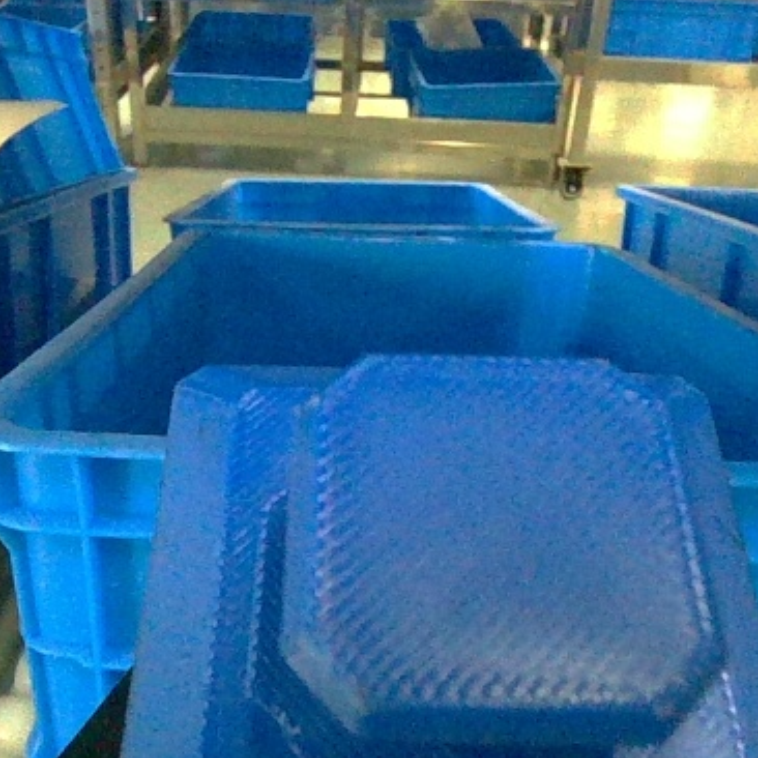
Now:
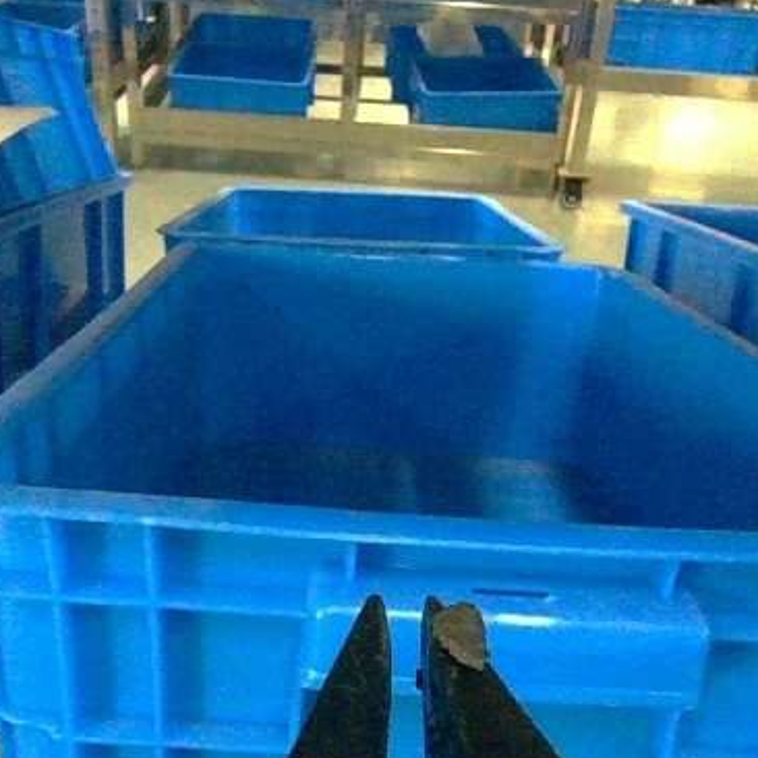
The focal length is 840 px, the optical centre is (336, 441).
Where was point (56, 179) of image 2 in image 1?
[66, 172]
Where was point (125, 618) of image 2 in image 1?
[145, 554]
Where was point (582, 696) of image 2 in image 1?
hidden
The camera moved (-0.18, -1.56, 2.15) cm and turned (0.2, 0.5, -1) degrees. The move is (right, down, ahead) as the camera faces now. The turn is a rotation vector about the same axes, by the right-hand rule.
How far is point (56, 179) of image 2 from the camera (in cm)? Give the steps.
Match in image 1: (66, 172)
Lens distortion: small
With the camera's turn undone = (66, 172) rotated by (-0.2, -0.5, 1) degrees = (63, 170)
Shift in y = 170 - 179 = -9 px, too small to triangulate
Estimated depth ~ 78.2 cm
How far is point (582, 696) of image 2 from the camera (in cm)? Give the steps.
Match in image 1: hidden, so can't triangulate
Estimated depth ~ 21.1 cm
